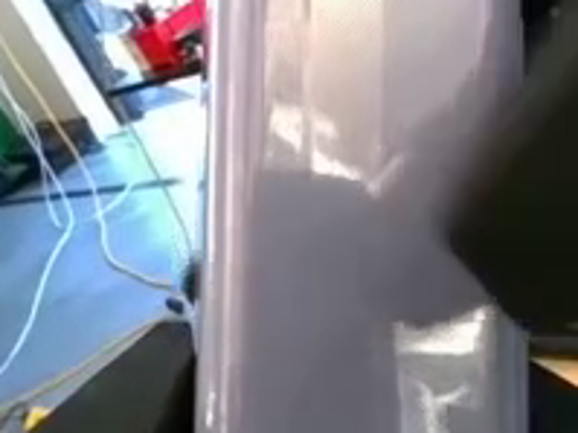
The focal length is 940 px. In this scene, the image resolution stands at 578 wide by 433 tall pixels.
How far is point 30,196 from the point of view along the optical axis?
5273 mm

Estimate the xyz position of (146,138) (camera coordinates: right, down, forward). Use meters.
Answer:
(-0.778, -0.425, 5.061)

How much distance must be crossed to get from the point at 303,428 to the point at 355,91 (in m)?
0.028

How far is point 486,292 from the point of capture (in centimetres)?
8.0

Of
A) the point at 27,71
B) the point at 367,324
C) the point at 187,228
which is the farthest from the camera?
the point at 27,71

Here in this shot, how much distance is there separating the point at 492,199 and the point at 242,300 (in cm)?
2.3

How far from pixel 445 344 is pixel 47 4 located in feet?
17.946

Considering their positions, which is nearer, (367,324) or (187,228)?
(367,324)

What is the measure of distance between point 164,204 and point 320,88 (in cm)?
413.1

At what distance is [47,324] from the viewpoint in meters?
3.607

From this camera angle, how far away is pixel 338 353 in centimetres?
7.8

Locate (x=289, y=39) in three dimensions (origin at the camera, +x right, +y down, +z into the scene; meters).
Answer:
(0.000, -0.015, 0.080)

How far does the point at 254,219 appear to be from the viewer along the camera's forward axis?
0.079 metres

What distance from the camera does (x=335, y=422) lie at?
0.255ft

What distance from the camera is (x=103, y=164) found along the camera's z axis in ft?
16.847

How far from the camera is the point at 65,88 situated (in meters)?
5.349

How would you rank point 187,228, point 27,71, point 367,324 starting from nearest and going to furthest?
point 367,324 < point 187,228 < point 27,71

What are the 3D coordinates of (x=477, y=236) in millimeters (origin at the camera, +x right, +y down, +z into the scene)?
(14, 1, 70)

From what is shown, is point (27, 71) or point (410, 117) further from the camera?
point (27, 71)

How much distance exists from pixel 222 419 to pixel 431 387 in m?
0.017

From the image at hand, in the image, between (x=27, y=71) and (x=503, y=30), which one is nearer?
(x=503, y=30)

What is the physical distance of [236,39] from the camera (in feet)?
0.261
